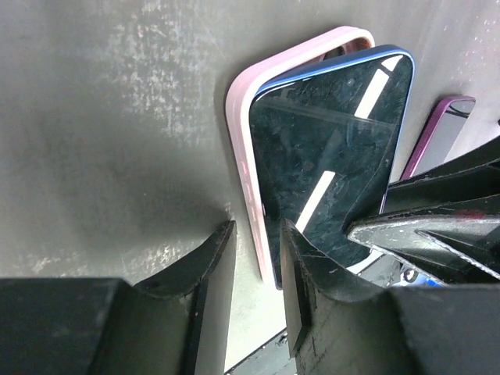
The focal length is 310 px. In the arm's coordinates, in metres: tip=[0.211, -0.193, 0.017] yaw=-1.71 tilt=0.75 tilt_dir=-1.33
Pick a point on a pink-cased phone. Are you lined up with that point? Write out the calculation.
Pink-cased phone: pixel (353, 39)
Where the gripper would land if lowered vertically: (255, 227)
Error right in the picture ≈ 0.050 m
Error up in the picture ≈ 0.079 m
Picture right, in the arm's axes = (cos(yaw), sin(yaw)) = (cos(-1.71), sin(-1.71)) = (-0.139, -0.990)
Picture up, in the arm's axes = (-sin(yaw), cos(yaw)) = (0.990, -0.139)
Move = error right × picture right + error up × picture up = 0.050 × (-0.139, -0.990) + 0.079 × (0.990, -0.139) = (0.071, -0.060) m
Goal = tip + move = (0.211, -0.193) + (0.071, -0.060) = (0.282, -0.253) m
Length of the move = √(0.071² + (-0.060)²) = 0.093 m
Lined up (within 0.02 m)? 0.093 ≥ 0.02, so no
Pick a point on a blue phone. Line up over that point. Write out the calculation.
Blue phone: pixel (326, 117)
Where the gripper would land if lowered vertically: (255, 227)
Error right in the picture ≈ 0.029 m
Error up in the picture ≈ 0.052 m
Picture right, in the arm's axes = (cos(yaw), sin(yaw)) = (cos(-1.71), sin(-1.71)) = (-0.139, -0.990)
Picture up, in the arm's axes = (-sin(yaw), cos(yaw)) = (0.990, -0.139)
Move = error right × picture right + error up × picture up = 0.029 × (-0.139, -0.990) + 0.052 × (0.990, -0.139) = (0.047, -0.036) m
Goal = tip + move = (0.211, -0.193) + (0.047, -0.036) = (0.258, -0.229) m
Length of the move = √(0.047² + (-0.036)²) = 0.059 m
Lined up before the move (within 0.02 m)? 0.059 ≥ 0.02, so no
